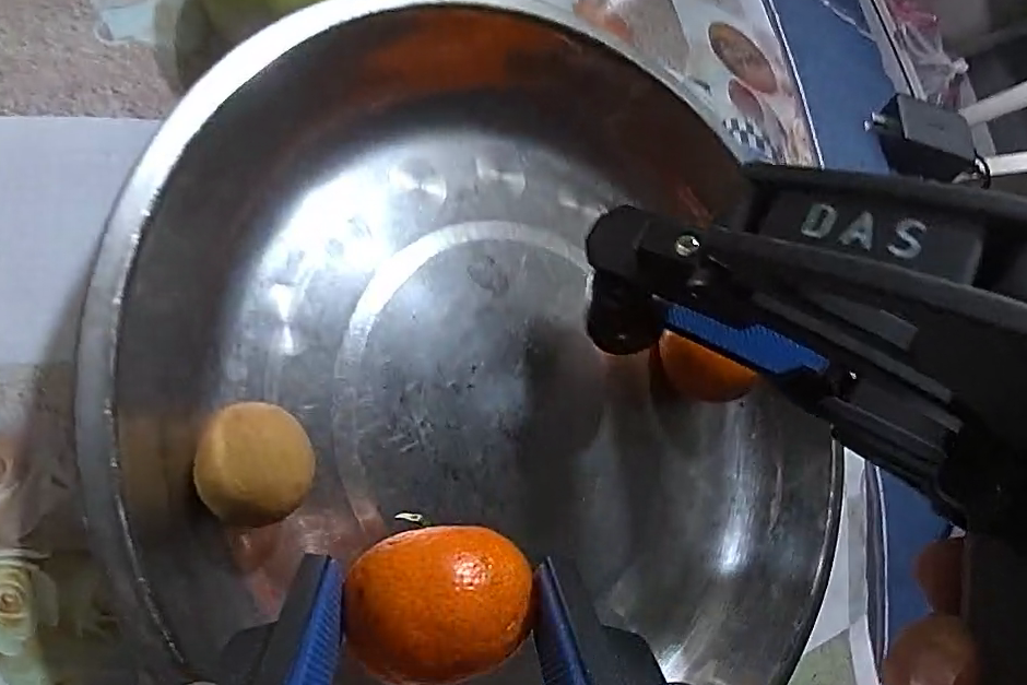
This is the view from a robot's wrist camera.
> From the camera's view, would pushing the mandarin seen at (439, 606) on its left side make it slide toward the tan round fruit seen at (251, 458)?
No
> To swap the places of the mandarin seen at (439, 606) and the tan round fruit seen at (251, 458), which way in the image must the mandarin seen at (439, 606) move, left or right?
Left
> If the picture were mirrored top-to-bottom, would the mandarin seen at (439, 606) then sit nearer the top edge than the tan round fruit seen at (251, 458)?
Yes
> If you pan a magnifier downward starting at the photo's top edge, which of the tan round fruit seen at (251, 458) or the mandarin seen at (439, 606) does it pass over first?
The tan round fruit
